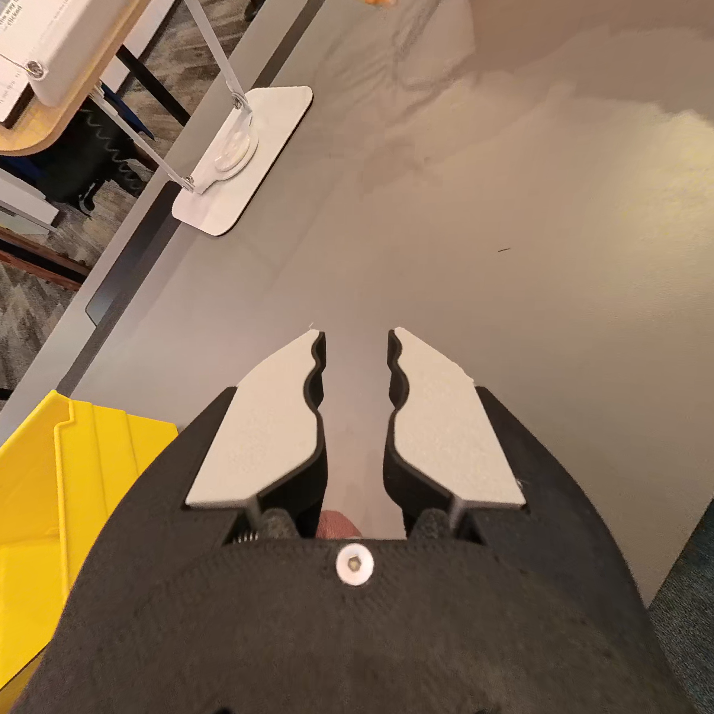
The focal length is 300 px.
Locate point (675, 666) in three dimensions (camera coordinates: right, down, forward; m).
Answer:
(0.148, 0.144, 0.139)

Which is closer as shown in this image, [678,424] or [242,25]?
[678,424]

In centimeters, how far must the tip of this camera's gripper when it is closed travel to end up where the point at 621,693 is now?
12.2

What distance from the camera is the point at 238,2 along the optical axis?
2.576 metres

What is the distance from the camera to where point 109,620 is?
0.046 m

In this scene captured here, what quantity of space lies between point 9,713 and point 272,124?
506 mm

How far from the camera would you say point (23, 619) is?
0.264 meters

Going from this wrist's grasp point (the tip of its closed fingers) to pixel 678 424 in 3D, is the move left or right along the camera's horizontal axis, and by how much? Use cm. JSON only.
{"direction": "right", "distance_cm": 16.0}

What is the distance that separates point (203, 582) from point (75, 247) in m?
3.575

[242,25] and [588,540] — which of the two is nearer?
[588,540]

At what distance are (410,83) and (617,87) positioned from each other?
0.604 ft

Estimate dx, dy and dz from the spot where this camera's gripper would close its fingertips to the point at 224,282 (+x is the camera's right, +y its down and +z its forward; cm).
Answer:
(-15.4, -7.6, 20.5)

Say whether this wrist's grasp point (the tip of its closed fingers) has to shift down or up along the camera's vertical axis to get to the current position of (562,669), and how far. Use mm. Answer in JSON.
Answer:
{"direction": "down", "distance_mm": 51}

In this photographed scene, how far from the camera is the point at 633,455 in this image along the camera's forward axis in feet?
0.502

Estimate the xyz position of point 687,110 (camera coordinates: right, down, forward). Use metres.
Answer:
(0.207, -0.155, 0.188)

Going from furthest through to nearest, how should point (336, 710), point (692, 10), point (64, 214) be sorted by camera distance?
1. point (64, 214)
2. point (692, 10)
3. point (336, 710)

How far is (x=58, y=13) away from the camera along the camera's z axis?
0.243 m

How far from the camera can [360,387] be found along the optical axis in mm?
232

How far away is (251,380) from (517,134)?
0.920ft

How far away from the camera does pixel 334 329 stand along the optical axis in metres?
0.259

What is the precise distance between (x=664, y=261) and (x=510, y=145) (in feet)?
0.461

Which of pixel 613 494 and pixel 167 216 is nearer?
pixel 613 494

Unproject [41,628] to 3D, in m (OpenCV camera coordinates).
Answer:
(-0.280, 0.241, 0.266)

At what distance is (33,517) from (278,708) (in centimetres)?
40.5

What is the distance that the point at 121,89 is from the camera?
327.5 centimetres

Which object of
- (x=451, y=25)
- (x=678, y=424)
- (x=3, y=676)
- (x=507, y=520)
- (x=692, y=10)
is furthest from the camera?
(x=451, y=25)

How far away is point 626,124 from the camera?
202 millimetres
